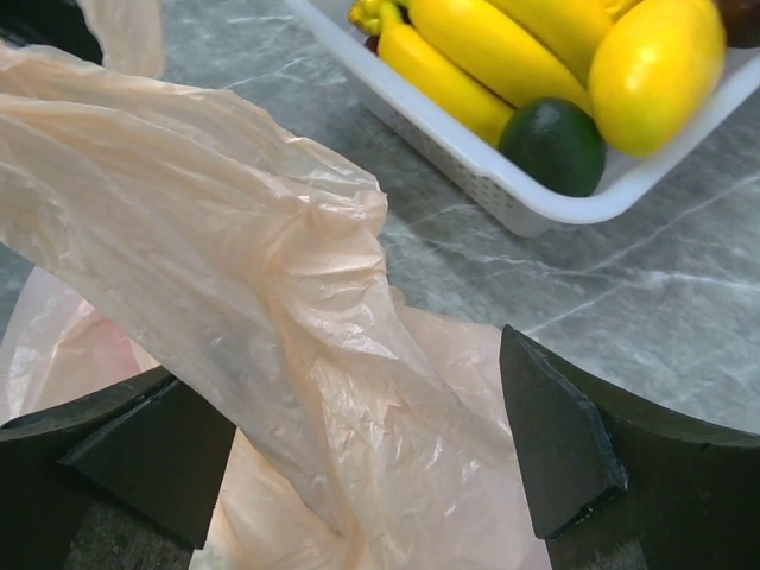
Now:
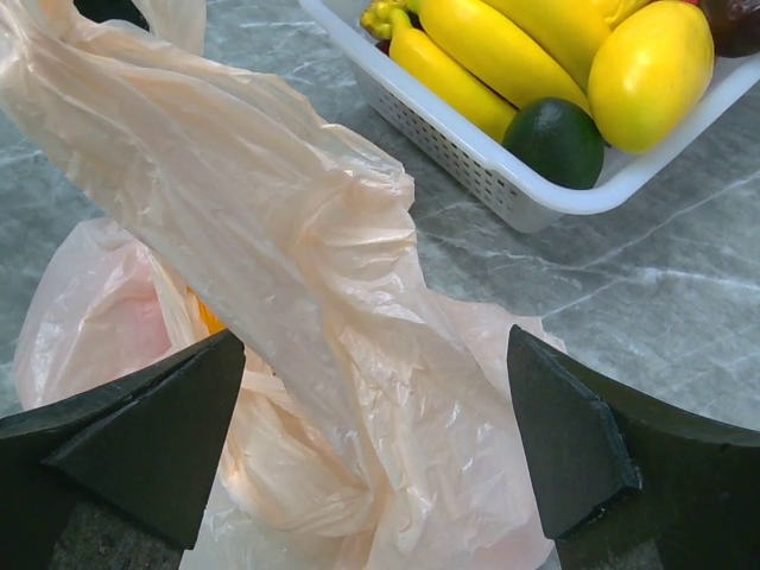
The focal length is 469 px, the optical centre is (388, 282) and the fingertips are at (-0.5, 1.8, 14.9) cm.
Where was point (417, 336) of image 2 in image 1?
[390, 371]
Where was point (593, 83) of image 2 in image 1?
[593, 82]
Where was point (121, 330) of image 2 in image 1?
[98, 353]
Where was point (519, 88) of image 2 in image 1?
[516, 86]
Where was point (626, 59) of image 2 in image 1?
[629, 57]
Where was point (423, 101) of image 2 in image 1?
[412, 104]
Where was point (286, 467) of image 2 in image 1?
[265, 502]
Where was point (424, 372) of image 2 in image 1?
[402, 409]
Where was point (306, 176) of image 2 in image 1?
[260, 202]
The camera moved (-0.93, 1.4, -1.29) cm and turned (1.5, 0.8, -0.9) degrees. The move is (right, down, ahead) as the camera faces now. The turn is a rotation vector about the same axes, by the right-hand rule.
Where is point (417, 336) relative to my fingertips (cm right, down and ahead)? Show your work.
Match in image 1: (390, 371)
Lens distortion: small
With the camera's turn undone = (390, 371) rotated by (-1.5, -0.8, 0.9) degrees = (382, 384)
Disparity in y = 384 - 336 = 48 px
Pixels from centre = 384 - 282 = 102 px
Depth = (focal length * move down - pixels from centre * move ahead) / disparity = (469 * 1.4 - 102 * (-1.29)) / 48 = (656.6 - (-131.58)) / 48 = 788.18 / 48 = 16.4 cm
Right of the camera = (x - centre x) * depth / focal length = (417 - 388) * 16.4 / 469 = 1.0 cm
Down from the camera = (y - centre y) * depth / focal length = (336 - 282) * 16.4 / 469 = 1.9 cm
From the fingertips = (right, down, depth) - fingertips = (1.0, 1.9, 16.4) - (-0.5, 1.8, 14.9) = (1.5, 0.1, 1.5) cm
Between the fingers? maybe
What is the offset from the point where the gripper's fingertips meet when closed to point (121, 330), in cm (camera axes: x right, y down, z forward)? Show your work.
Match in image 1: (98, 353)
Lens distortion: small
With the camera's turn undone = (98, 353) rotated by (-1.5, -0.8, 0.9) degrees = (86, 362)
Disparity in x = 86 - 121 = -35 px
Pixels from centre = 86 - 388 = -302 px
Depth = (focal length * move right - pixels from centre * move ahead) / disparity = (469 * (-0.93) - (-302) * (-1.29)) / (-35) = (-436.17 - 389.58) / (-35) = -825.75 / (-35) = 23.6 cm
Right of the camera: about -13.6 cm
Down from the camera: about 2.4 cm
From the fingertips = (right, down, depth) - fingertips = (-13.6, 2.4, 23.6) - (-0.5, 1.8, 14.9) = (-13.1, 0.6, 8.7) cm
Between the fingers? no
